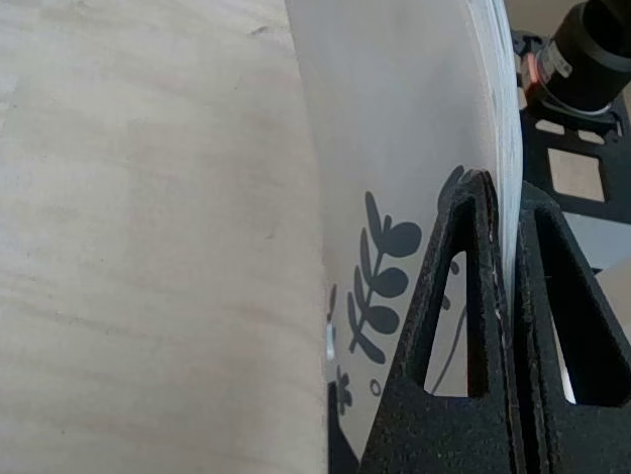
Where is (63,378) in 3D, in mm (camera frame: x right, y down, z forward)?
(-80, 46, 231)

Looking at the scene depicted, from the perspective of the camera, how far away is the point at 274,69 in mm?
319

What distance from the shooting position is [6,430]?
8.64 inches

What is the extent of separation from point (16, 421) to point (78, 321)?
0.04m

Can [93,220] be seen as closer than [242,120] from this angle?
Yes

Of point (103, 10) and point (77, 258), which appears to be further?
point (103, 10)

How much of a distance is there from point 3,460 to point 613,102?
22.98 inches

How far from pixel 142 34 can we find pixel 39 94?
5.3 centimetres

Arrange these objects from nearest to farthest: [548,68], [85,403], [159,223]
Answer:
[85,403] → [159,223] → [548,68]

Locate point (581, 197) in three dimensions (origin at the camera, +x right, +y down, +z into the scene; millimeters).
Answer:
(237, -35, 554)

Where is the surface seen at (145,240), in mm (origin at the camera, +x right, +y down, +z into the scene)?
(-62, 1, 262)

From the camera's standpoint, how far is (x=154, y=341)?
0.24 m

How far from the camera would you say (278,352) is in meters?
0.25

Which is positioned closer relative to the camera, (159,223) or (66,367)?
(66,367)

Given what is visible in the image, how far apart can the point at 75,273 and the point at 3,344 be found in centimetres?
3.2

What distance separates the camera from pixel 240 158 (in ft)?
0.95

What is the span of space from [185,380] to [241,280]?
0.04 m

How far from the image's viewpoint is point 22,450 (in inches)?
8.57

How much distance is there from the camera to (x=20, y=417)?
0.22 metres

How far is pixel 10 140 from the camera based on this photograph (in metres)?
0.27

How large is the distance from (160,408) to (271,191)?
3.89 inches

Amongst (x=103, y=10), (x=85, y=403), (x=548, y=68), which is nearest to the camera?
(x=85, y=403)

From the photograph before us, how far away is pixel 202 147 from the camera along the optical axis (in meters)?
0.29
